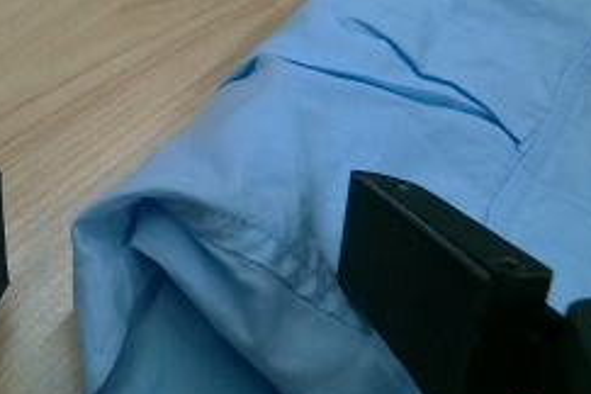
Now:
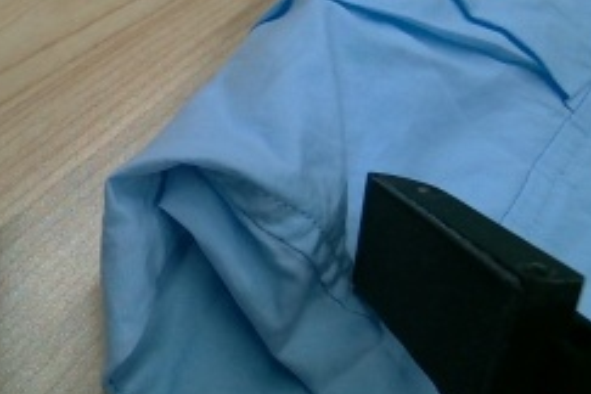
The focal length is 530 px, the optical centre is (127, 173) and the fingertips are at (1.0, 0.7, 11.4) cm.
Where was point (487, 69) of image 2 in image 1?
[440, 118]
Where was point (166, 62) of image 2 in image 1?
[142, 114]
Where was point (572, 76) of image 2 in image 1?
[520, 124]
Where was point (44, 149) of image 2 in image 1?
[28, 196]
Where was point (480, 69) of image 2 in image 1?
[433, 118]
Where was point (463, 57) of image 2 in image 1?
[415, 108]
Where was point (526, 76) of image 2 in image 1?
[478, 123]
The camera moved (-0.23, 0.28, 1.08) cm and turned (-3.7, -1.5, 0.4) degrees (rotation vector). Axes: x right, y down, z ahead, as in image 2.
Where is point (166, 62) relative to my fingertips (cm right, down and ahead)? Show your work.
In image 1: (142, 114)
Lens distortion: small
Corrected for the turn = (142, 114) rotated by (3.7, 1.5, -0.4) degrees = (156, 79)
Parallax in y = 79 - 62 = 17 px
Pixels from centre = 79 - 173 = -94 px
Depth = (focal length × move down - pixels from centre × move ahead) / parallax = (530 × 0.28 - (-94) × 1.08) / 17 = (148.4 - (-101.52)) / 17 = 249.92 / 17 = 14.7 cm
Right of the camera = (x - centre x) × depth / focal length = (166 - 127) × 14.7 / 530 = 1.1 cm
Down from the camera = (y - centre y) × depth / focal length = (62 - 173) × 14.7 / 530 = -3.1 cm
Offset = (right, down, depth) - fingertips = (1.1, -3.1, 14.7) - (1.0, 0.7, 11.4) = (0.1, -3.8, 3.3) cm
Would closing now pinch that exact spot? no
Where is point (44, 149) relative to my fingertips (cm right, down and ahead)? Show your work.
In image 1: (28, 196)
Lens distortion: small
Corrected for the turn = (28, 196) rotated by (3.7, 1.5, -0.4) degrees = (42, 162)
Parallax in y = 162 - 149 = 13 px
Pixels from centre = 162 - 173 = -11 px
Depth = (focal length × move down - pixels from centre × move ahead) / parallax = (530 × 0.28 - (-11) × 1.08) / 13 = (148.4 - (-11.88)) / 13 = 160.28 / 13 = 12.3 cm
Right of the camera = (x - centre x) × depth / focal length = (44 - 127) × 12.3 / 530 = -1.9 cm
Down from the camera = (y - centre y) × depth / focal length = (149 - 173) × 12.3 / 530 = -0.6 cm
Offset = (right, down, depth) - fingertips = (-1.9, -0.6, 12.3) - (1.0, 0.7, 11.4) = (-2.9, -1.3, 0.9) cm
Would closing now pinch that exact spot? maybe
